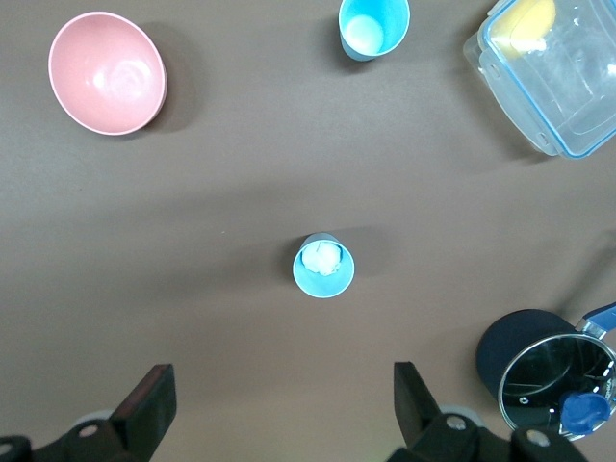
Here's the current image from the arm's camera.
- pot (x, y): [549, 371]
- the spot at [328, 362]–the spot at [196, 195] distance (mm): 328
